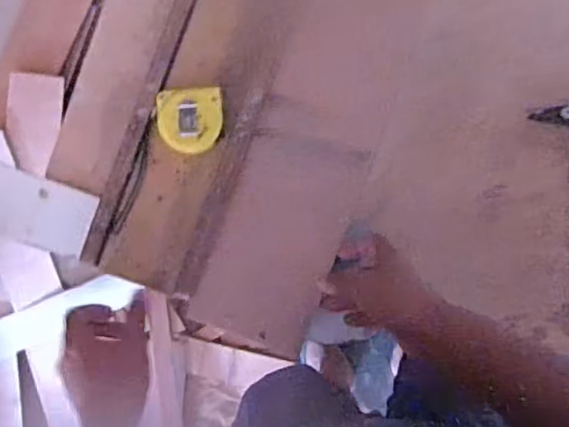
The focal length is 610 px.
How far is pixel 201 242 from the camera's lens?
646mm

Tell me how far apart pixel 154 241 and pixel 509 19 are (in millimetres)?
449

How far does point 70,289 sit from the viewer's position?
50.64 inches

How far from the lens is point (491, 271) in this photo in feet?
2.17

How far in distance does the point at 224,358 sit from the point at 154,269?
2.539ft

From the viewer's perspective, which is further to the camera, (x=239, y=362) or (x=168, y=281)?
(x=239, y=362)

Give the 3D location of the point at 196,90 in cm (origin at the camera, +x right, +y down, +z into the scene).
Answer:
(-8.9, -12.5, 62.3)

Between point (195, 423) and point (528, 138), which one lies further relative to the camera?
point (195, 423)

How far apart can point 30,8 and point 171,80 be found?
2.868 ft

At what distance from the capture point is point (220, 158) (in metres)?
0.65

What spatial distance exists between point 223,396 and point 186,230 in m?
0.82

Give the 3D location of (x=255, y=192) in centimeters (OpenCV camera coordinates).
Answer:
(-3.1, -2.2, 65.1)

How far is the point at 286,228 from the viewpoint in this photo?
2.134ft

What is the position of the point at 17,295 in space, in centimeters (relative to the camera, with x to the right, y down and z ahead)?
(-55.4, 17.0, 127.6)

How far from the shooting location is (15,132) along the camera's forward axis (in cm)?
125.7

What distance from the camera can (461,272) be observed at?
2.182 ft

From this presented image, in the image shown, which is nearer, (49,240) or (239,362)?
(49,240)

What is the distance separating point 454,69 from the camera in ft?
2.21

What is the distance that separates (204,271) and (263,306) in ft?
0.23

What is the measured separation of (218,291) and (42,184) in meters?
0.23

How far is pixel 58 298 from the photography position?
128.3cm
